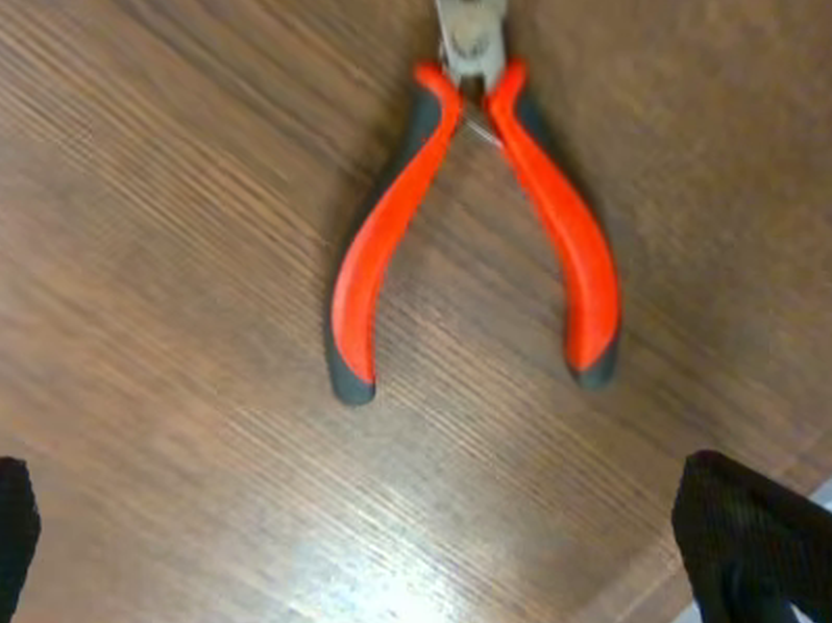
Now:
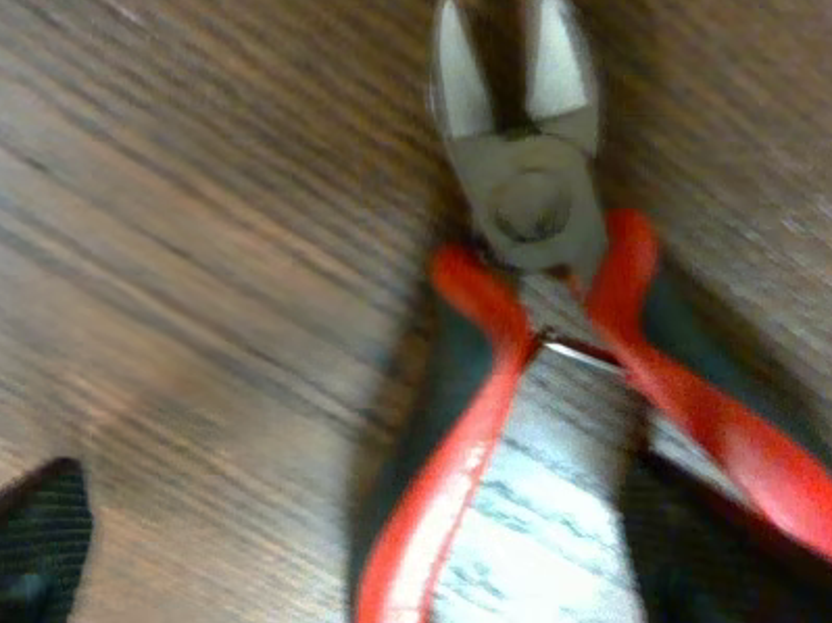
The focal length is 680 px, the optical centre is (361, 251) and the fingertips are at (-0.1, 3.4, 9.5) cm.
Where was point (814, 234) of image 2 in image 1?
[617, 75]
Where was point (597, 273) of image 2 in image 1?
[499, 74]
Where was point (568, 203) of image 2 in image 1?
[488, 40]
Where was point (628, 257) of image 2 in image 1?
[513, 77]
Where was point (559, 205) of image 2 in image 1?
[484, 40]
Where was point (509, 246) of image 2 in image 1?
[457, 58]
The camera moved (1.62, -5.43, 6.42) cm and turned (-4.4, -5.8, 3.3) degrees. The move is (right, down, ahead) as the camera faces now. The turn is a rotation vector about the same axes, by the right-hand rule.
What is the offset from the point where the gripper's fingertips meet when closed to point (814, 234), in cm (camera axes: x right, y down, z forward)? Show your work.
Match in image 1: (617, 75)
Lens distortion: small
Corrected for the turn = (617, 75) rotated by (4.4, 5.8, -3.3) degrees = (694, -9)
Parallax in y = -9 - 234 = -243 px
Pixels from centre = -9 - 251 = -260 px
Depth = (focal length * move down - pixels from centre * move ahead) / parallax = (680 * (-5.43) - (-260) * 6.42) / (-243) = (-3692.4 - (-1669.2)) / (-243) = -2023.2 / (-243) = 8.3 cm
Right of the camera = (x - centre x) * depth / focal length = (814 - 361) * 8.3 / 680 = 5.5 cm
Down from the camera = (y - centre y) * depth / focal length = (234 - 251) * 8.3 / 680 = -0.2 cm
From the fingertips = (right, down, depth) - fingertips = (5.5, -0.2, 8.3) - (-0.1, 3.4, 9.5) = (5.6, -3.6, -1.2) cm
Between the fingers? no
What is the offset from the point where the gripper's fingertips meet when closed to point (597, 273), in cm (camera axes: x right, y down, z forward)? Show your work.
Match in image 1: (499, 74)
Lens distortion: small
Corrected for the turn = (499, 74) rotated by (4.4, 5.8, -3.3) degrees = (564, 1)
Parallax in y = 1 - 273 = -272 px
Pixels from centre = 1 - 251 = -250 px
Depth = (focal length * move down - pixels from centre * move ahead) / parallax = (680 * (-5.43) - (-250) * 6.42) / (-272) = (-3692.4 - (-1605)) / (-272) = -2087.4 / (-272) = 7.7 cm
Right of the camera = (x - centre x) * depth / focal length = (597 - 361) * 7.7 / 680 = 2.7 cm
Down from the camera = (y - centre y) * depth / focal length = (273 - 251) * 7.7 / 680 = 0.2 cm
From the fingertips = (right, down, depth) - fingertips = (2.7, 0.2, 7.7) - (-0.1, 3.4, 9.5) = (2.8, -3.2, -1.8) cm
Between the fingers? no
